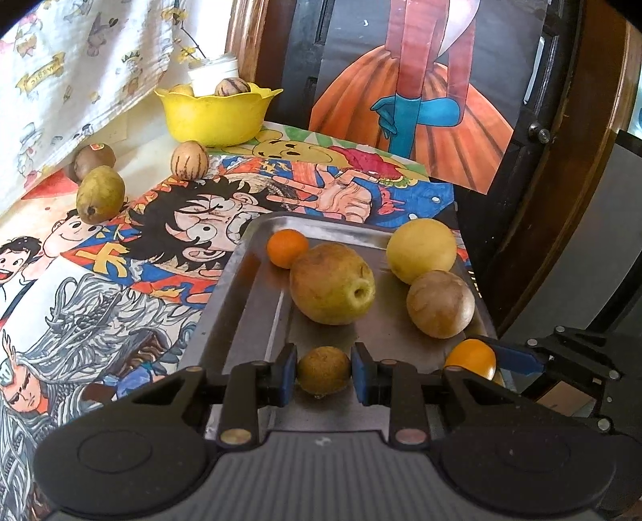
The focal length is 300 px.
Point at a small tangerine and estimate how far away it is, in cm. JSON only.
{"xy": [286, 247], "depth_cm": 22.7}
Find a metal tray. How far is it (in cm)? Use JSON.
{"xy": [257, 281], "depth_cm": 21.9}
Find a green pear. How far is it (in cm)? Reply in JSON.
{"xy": [100, 194], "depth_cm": 21.3}
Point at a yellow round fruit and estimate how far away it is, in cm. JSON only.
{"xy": [421, 251], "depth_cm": 21.8}
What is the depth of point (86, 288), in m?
0.17
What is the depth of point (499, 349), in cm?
16.0
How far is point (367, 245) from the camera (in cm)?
27.8
